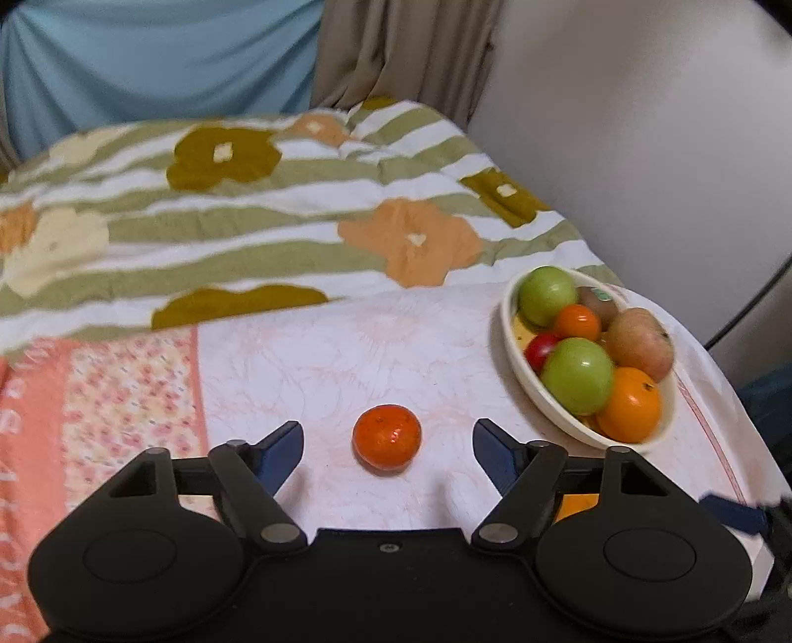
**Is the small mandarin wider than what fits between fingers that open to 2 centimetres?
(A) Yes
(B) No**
(A)

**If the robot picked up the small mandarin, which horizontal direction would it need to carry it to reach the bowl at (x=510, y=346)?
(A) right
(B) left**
(A)

